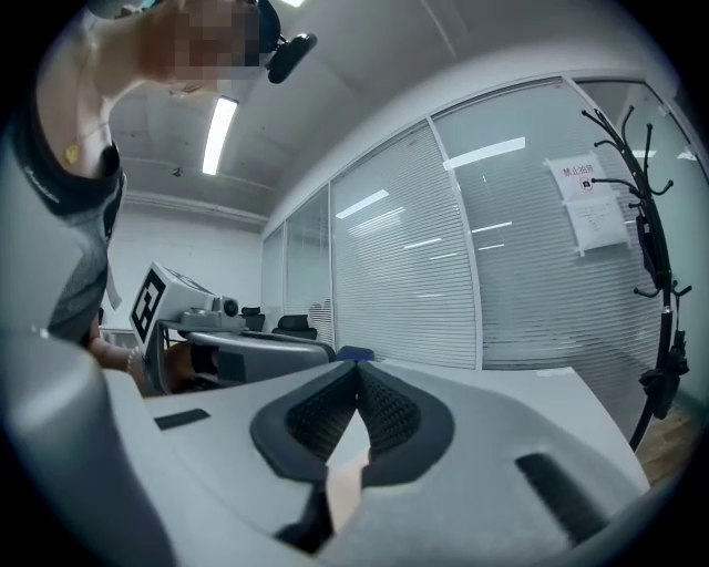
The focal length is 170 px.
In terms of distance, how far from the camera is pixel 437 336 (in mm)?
846

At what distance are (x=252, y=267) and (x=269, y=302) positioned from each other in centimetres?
91.4

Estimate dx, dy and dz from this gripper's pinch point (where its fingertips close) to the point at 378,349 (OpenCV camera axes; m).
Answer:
(0.158, 0.438, 0.990)

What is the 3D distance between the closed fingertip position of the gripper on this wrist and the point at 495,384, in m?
0.78

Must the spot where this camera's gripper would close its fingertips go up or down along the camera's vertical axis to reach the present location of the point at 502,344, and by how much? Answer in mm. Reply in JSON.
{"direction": "down", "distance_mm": 267}

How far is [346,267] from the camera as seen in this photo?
135.9 cm

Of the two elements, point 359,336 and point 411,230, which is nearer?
point 411,230

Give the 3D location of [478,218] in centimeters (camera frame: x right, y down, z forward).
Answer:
(63.1, -31.1, 73.0)

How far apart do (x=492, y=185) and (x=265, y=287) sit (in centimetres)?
319.0

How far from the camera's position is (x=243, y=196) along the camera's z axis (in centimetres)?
274.0

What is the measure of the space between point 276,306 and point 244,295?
3.081 ft

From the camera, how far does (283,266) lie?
2208 mm

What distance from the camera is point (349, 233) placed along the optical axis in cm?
136.2

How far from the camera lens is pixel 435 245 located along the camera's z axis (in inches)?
34.73

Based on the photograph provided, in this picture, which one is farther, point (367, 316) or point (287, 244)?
point (287, 244)

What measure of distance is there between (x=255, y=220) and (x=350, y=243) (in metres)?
2.46

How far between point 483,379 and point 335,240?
4.653 ft

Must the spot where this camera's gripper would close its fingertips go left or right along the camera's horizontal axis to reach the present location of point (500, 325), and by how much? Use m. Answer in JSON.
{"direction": "right", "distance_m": 0.694}

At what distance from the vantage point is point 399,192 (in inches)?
41.60

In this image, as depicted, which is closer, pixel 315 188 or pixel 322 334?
pixel 322 334

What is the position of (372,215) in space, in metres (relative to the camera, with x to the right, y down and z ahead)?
(0.122, -0.474, 1.205)

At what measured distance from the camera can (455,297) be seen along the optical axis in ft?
2.61

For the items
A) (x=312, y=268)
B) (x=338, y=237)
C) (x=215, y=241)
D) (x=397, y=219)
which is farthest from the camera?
(x=215, y=241)

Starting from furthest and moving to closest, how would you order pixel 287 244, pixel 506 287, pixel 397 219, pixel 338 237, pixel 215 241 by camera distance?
1. pixel 215 241
2. pixel 287 244
3. pixel 338 237
4. pixel 397 219
5. pixel 506 287

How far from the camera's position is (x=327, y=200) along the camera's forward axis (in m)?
1.60

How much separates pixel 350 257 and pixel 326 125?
6.472ft

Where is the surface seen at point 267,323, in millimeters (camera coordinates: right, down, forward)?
(-1519, 779, 2605)
